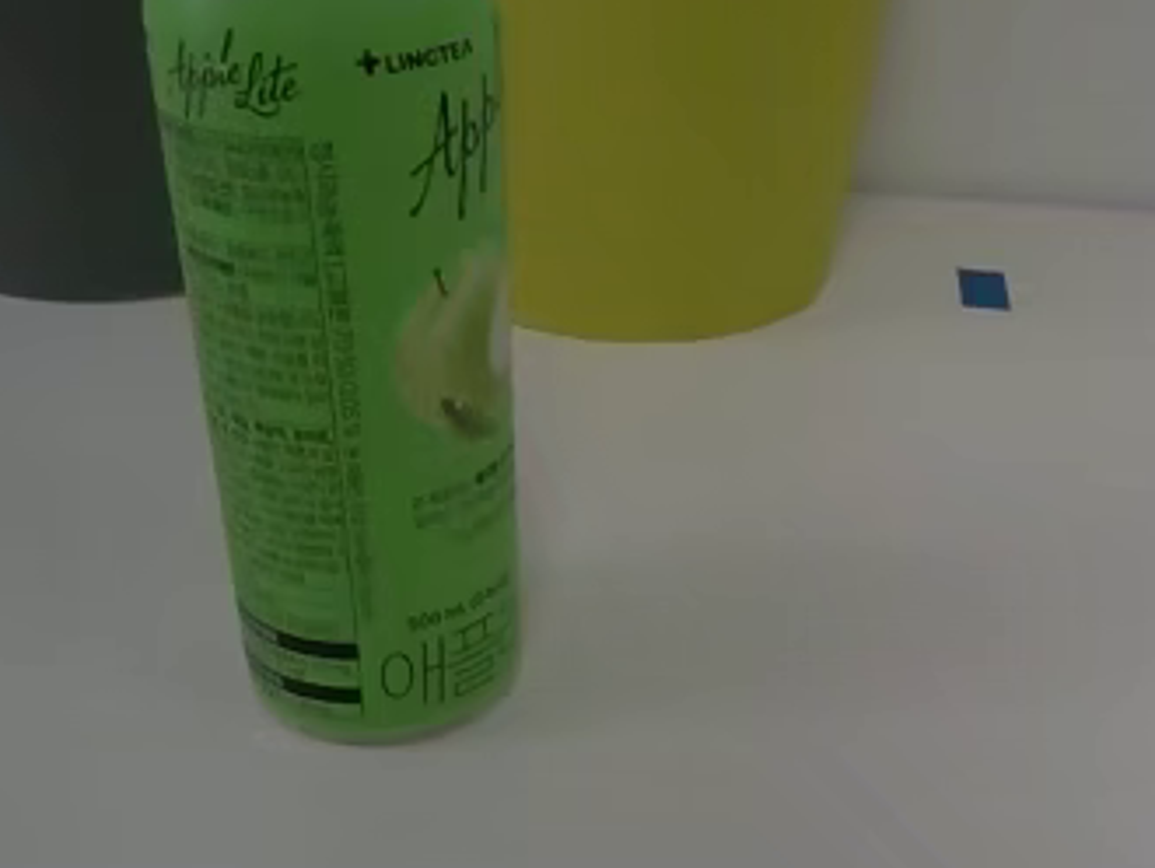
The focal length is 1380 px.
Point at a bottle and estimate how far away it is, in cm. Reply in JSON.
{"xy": [327, 75], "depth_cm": 22.1}
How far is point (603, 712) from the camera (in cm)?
32.0
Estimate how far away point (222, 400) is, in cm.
26.1
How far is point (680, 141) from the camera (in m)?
0.444
